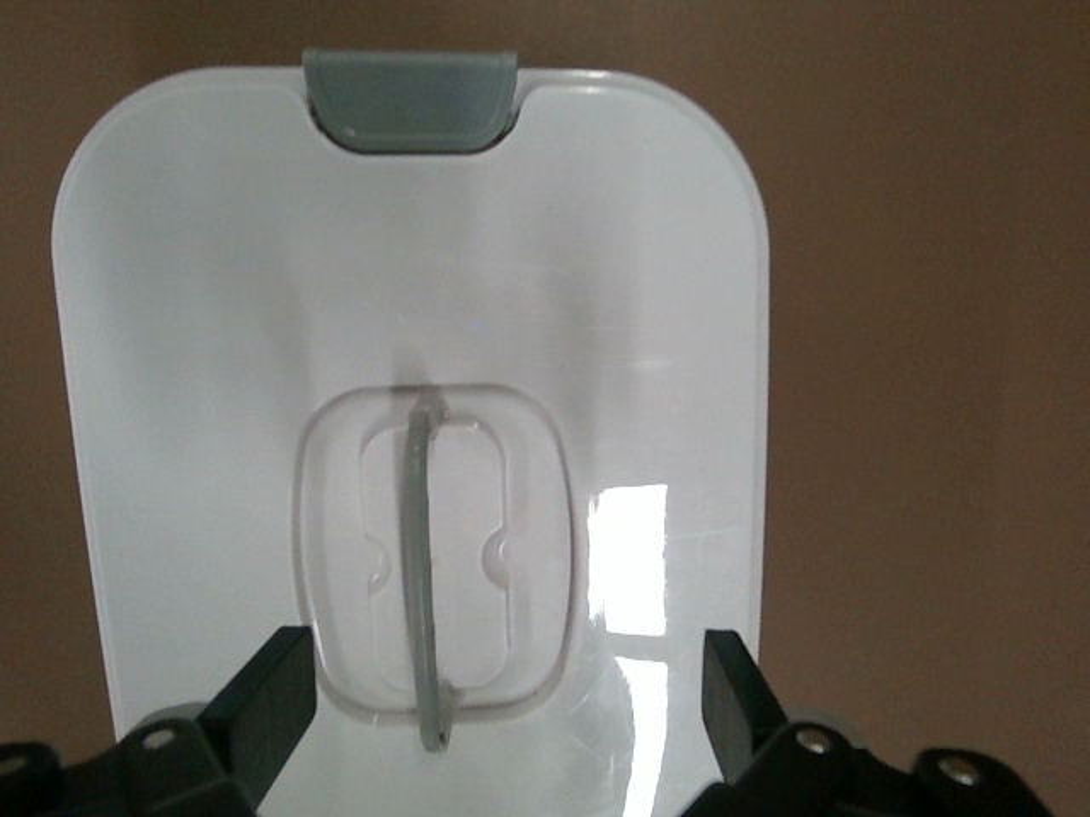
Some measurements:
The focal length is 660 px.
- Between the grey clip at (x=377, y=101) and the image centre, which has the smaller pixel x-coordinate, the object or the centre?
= the object
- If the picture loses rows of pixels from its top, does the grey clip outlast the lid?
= no
